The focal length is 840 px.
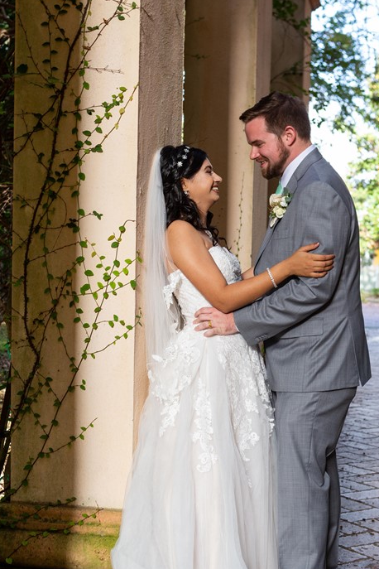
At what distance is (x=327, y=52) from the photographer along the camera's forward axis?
391 inches

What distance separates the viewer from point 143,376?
3540 millimetres

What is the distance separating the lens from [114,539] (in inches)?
135

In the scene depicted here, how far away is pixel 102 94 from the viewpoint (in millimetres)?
3447

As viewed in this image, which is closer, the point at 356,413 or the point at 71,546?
the point at 71,546

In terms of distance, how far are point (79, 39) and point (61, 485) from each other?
6.08 ft

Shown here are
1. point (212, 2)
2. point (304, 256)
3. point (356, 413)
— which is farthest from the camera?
point (356, 413)

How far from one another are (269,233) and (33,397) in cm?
122

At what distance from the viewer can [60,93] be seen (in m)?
3.48

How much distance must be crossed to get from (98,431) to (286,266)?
3.40 ft

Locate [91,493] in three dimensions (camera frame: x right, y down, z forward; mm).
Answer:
(-415, 883, 3521)

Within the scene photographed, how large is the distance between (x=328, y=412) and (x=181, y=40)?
5.88 ft

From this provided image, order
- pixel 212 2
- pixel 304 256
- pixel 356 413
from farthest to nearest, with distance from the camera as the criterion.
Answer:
pixel 356 413 → pixel 212 2 → pixel 304 256

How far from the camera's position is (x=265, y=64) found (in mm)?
6822

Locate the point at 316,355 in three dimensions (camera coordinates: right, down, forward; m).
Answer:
(0.52, 0.29, 3.44)

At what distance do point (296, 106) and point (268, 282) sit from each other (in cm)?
75

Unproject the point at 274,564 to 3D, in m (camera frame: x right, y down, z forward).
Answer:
(0.35, 1.14, 3.40)

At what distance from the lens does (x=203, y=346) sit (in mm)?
3469

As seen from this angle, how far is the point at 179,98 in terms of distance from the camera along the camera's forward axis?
3.86 m

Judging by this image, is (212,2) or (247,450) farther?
(212,2)

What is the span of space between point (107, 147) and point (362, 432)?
550 centimetres

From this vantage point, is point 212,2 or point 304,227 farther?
point 212,2

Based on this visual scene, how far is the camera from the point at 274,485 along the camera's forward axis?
11.4 ft
